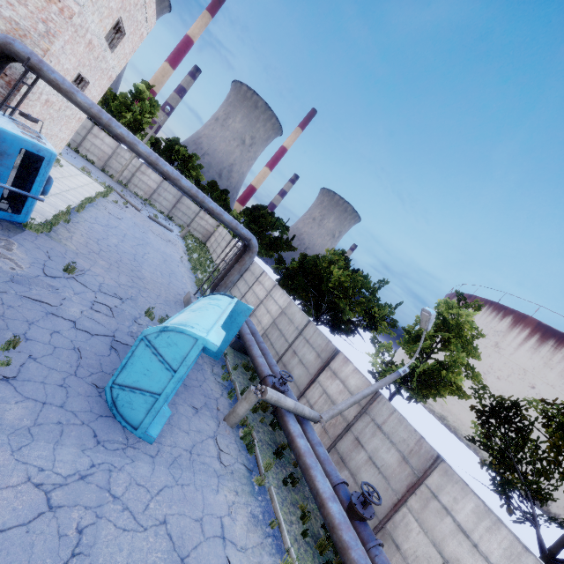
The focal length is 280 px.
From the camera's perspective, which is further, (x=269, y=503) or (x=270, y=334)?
(x=270, y=334)

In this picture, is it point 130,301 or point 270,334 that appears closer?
point 130,301

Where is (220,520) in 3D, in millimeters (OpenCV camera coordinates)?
(-1351, 5260, 6223)

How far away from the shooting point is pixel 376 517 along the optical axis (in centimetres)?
904

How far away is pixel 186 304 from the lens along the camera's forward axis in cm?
1523

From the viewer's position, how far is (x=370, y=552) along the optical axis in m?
6.98

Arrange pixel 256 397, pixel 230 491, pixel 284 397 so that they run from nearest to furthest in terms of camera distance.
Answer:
pixel 230 491
pixel 256 397
pixel 284 397

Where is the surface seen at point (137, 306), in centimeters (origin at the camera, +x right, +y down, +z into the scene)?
(-600, 101, 1175)

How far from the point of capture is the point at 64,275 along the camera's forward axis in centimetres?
997

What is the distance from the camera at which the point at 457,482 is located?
811 centimetres

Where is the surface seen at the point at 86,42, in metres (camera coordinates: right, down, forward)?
(-9.20, -11.27, 13.29)

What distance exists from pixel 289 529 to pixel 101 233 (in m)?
16.2

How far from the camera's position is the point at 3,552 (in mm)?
3689

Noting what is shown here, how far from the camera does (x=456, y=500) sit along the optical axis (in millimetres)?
7934

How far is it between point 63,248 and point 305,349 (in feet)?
39.0

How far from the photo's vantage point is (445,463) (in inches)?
336

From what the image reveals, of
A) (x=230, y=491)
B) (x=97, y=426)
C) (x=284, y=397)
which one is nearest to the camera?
(x=97, y=426)

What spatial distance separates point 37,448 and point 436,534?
9957 millimetres

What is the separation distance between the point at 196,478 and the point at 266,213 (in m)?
30.4

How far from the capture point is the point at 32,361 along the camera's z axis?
20.6ft

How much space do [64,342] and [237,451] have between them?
225 inches

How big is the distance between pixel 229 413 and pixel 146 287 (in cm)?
799

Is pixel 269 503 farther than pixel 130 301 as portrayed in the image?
No
